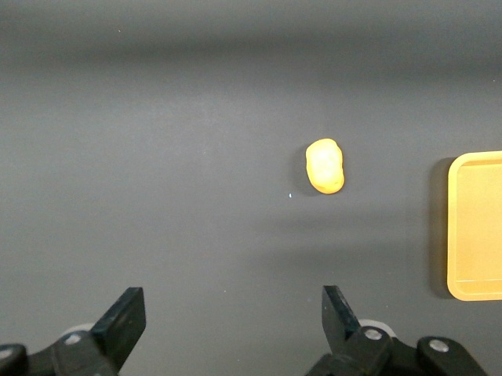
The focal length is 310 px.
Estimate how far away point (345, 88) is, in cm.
52.9
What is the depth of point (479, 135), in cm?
52.8
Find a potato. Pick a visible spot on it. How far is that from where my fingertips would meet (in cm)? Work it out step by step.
Where the fingertips would meet: at (234, 306), depth ≈ 16.4 cm
Potato: at (325, 166), depth ≈ 50.0 cm
Ahead = object depth − fingertip depth = 50.0 − 16.4 = 33.6 cm
Right of the fingertips ≈ 12.8 cm
Down from the fingertips ≈ -10.3 cm
Total distance = √(ahead² + right² + down²) = √(33.6² + 12.8² + (-10.3)²) = 37.4 cm
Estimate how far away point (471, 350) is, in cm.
57.4
